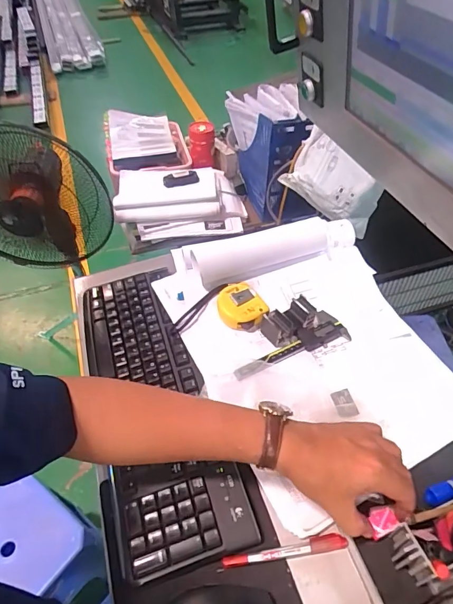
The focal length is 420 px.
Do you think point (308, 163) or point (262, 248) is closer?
point (262, 248)

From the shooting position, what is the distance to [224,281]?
26.26 inches

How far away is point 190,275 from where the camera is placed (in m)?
0.687

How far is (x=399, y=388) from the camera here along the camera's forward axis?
577mm

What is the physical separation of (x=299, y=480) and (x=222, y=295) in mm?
292

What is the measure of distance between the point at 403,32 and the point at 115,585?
1.978ft

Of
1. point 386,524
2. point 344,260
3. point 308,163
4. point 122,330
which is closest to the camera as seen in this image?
point 386,524

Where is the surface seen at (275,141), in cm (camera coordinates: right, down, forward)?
(13.6, -44.2, 116.4)

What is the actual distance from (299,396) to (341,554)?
181 mm

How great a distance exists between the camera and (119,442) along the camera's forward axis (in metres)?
0.423

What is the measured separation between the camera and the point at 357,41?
469mm

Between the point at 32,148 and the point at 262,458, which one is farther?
the point at 32,148

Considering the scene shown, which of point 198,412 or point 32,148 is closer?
point 198,412

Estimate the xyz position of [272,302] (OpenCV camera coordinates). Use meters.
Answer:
(0.073, 0.000, 0.672)

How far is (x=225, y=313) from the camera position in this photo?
0.628 m

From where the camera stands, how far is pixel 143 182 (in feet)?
4.656

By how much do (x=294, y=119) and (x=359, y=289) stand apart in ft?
2.129

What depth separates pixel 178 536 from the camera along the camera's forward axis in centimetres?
44.9

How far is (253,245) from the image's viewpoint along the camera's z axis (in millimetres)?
649

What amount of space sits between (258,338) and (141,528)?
28.7 cm

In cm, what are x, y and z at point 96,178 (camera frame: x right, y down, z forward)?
(-34.0, -32.3, 110.7)

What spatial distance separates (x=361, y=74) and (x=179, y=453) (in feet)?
1.524

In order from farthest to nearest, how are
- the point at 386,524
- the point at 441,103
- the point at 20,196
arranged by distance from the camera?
the point at 20,196
the point at 386,524
the point at 441,103
